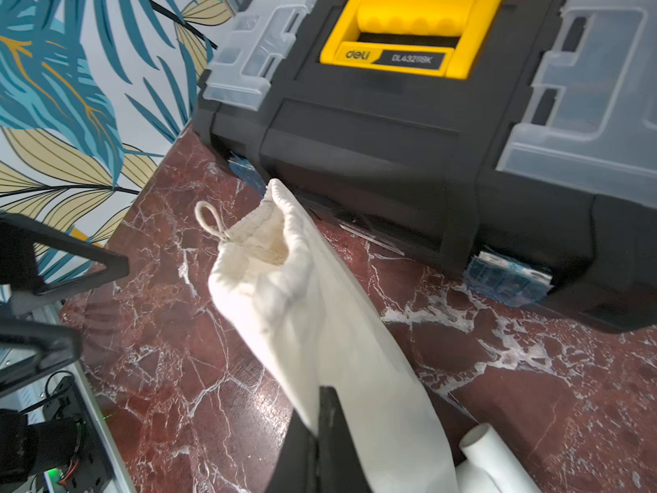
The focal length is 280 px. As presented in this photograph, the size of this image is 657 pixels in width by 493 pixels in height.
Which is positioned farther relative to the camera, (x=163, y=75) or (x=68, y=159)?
(x=163, y=75)

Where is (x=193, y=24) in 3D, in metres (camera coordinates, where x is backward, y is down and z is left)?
(-0.558, -0.433, 0.283)

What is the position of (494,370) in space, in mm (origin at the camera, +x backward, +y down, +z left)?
(-289, 116, -166)

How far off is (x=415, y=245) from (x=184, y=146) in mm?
522

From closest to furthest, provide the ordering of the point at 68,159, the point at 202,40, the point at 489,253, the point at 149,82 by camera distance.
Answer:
the point at 489,253, the point at 68,159, the point at 149,82, the point at 202,40

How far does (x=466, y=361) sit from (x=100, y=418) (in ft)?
1.81

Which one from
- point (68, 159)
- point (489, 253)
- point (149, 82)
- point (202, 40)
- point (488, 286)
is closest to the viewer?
point (489, 253)

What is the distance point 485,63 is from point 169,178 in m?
0.55

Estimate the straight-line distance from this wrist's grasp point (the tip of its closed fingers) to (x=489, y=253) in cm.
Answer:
15.4

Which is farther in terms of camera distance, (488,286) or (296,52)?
(296,52)

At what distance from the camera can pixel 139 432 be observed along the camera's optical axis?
1.334ft

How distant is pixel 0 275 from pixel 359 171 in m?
0.26

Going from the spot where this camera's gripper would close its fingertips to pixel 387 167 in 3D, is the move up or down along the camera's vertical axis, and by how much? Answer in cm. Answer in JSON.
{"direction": "up", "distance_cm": 10.0}

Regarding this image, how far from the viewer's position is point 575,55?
0.17 m

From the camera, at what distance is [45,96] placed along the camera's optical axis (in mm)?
437

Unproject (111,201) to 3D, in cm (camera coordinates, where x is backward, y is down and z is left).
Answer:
(-59.0, -9.2, 48.4)

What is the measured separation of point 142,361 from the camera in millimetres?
439

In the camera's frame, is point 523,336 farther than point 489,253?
Yes

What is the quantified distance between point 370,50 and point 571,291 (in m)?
0.21

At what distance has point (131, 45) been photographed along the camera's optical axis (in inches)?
19.52

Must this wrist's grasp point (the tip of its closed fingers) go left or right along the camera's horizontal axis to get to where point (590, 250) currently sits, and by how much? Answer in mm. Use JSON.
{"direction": "right", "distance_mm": 136}

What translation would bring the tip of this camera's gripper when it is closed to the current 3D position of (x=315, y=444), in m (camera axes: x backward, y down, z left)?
(0.024, -0.002, 0.000)

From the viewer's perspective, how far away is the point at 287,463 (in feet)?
0.21

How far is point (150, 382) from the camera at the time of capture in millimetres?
424

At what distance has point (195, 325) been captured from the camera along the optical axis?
0.42 m

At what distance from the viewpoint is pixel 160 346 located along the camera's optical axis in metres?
0.44

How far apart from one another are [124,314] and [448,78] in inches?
22.78
